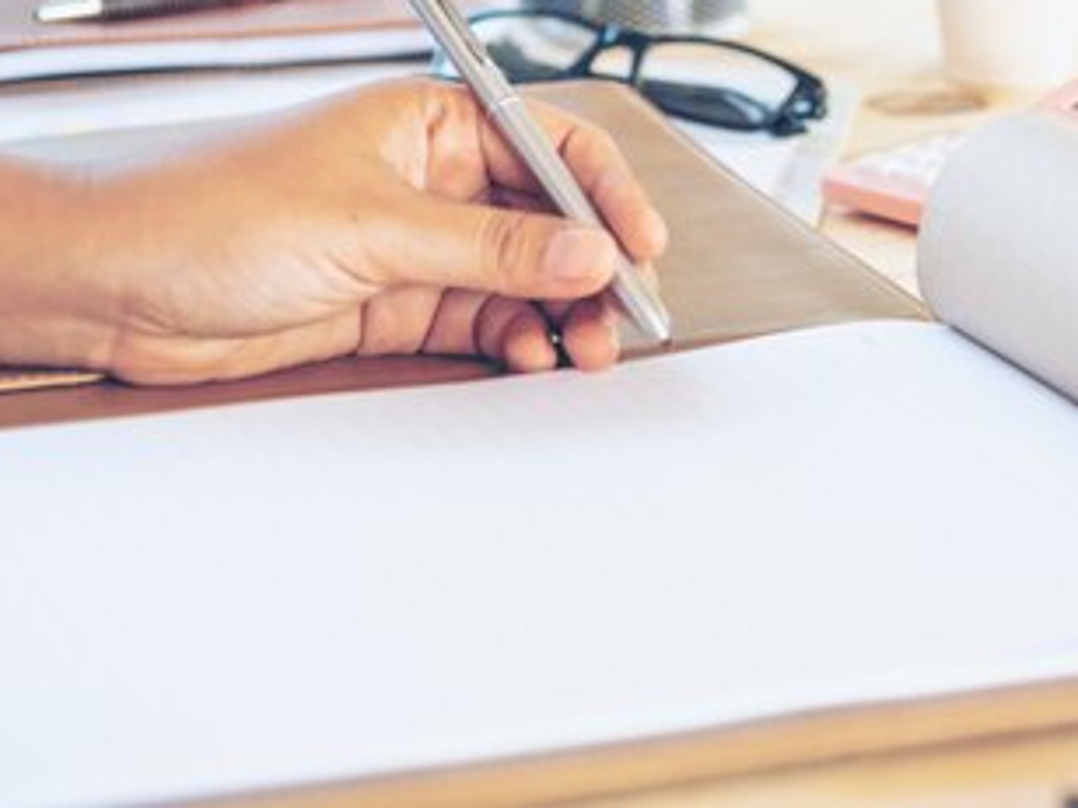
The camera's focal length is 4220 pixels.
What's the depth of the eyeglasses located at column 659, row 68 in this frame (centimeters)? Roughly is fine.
138 centimeters
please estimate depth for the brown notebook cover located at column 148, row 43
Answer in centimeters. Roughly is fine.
136 centimeters
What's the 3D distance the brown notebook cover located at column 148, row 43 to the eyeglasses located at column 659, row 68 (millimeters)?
166 millimeters
